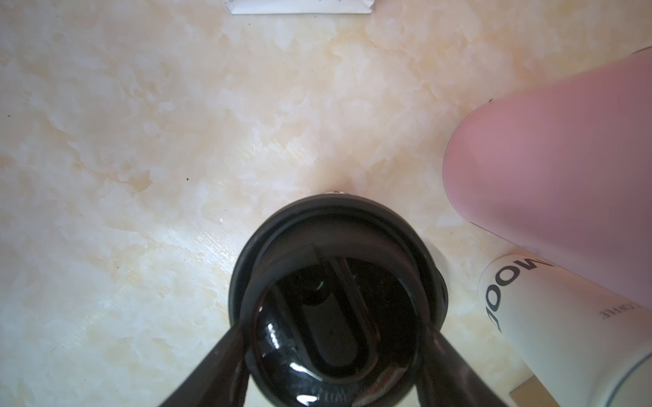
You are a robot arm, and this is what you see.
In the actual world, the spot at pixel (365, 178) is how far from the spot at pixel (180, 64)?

0.18 m

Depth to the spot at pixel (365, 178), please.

0.20 m

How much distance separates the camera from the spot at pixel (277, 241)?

0.09 m

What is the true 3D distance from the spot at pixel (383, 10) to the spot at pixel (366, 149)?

0.10 m

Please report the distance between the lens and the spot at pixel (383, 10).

0.18 m

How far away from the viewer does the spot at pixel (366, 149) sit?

0.20 m

